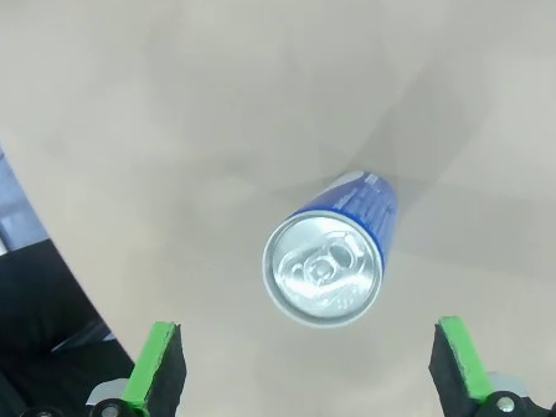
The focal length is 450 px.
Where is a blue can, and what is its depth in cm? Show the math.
Location: (324, 258)
Edges: (273, 233), (386, 260)
Apparent size = √((386 − 273)² + (260 − 233)²) = 116 px
True size ≈ 4.7 cm
Depth = focal length × true size ÷ apparent size = 450 × 4.7 ÷ 116 = 18.2 cm
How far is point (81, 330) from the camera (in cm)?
75.4
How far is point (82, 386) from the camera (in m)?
0.63
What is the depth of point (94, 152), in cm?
36.1
